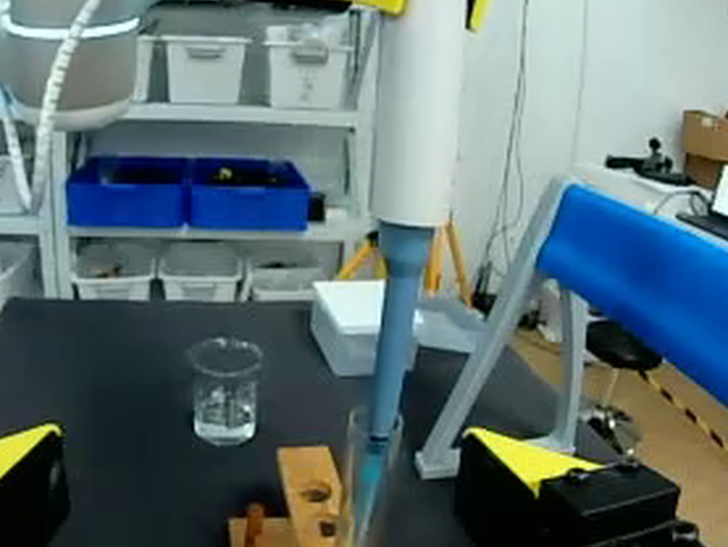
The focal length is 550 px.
Report the depth value at point (321, 301).
The distance between the camera and point (321, 301) comes out to 0.67 metres.

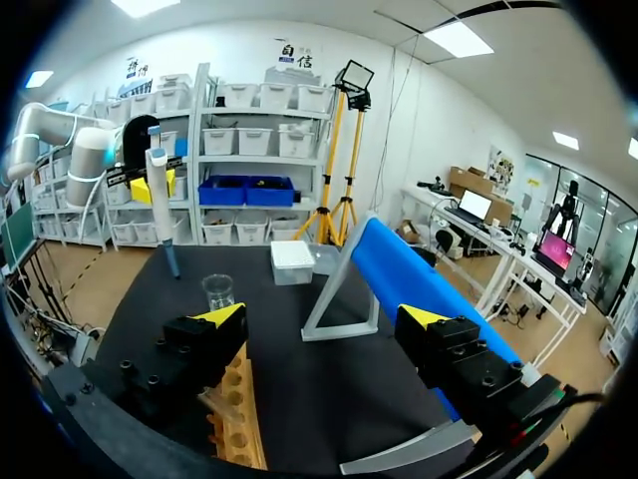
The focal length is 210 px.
Report the depth value at point (292, 70).
The distance between the camera and point (292, 70) comes out to 1.73 metres.

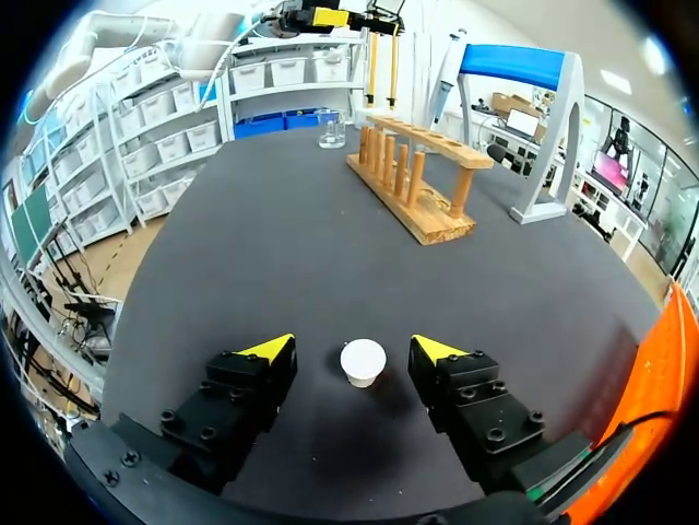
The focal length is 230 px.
Report the depth value at the rack near (415, 176).
The distance between the camera and the rack near (415, 176) comes out to 0.21 metres.

